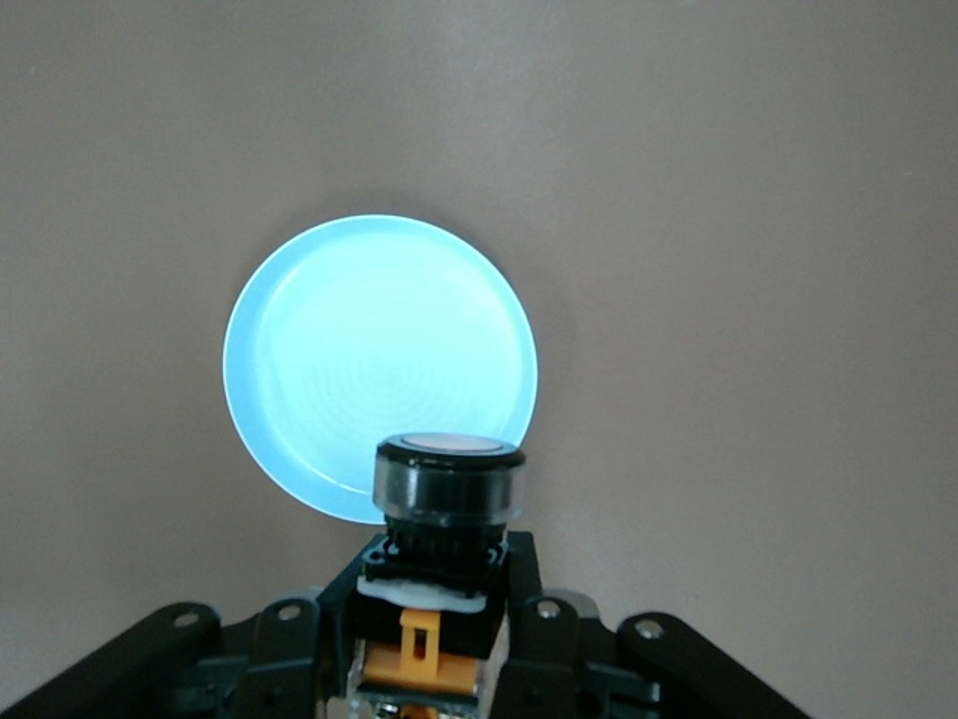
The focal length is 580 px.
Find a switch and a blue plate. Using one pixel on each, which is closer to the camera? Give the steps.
Switch: pixel (445, 487), depth ≈ 12.4 cm
Blue plate: pixel (374, 345), depth ≈ 35.6 cm
Compare the depths: 12.4 < 35.6
Closer to the camera: switch
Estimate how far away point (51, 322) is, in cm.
35.5
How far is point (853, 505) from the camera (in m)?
0.378
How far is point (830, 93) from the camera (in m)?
0.337
